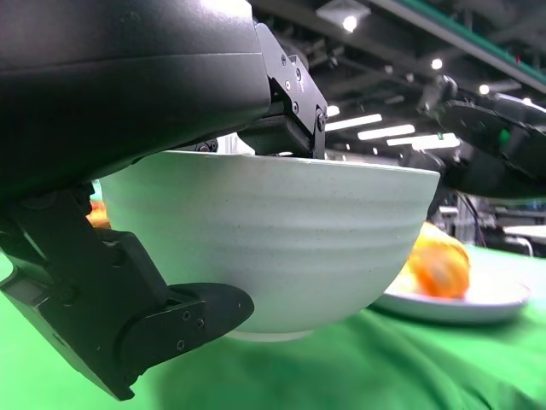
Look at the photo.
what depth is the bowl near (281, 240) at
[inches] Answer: about 4.1 inches
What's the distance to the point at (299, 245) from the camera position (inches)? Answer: about 4.2 inches
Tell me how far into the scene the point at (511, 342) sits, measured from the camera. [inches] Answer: about 9.9 inches
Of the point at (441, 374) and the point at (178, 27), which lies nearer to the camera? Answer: the point at (178, 27)
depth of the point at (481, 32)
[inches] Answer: about 140.9 inches
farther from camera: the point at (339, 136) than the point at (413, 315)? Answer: yes
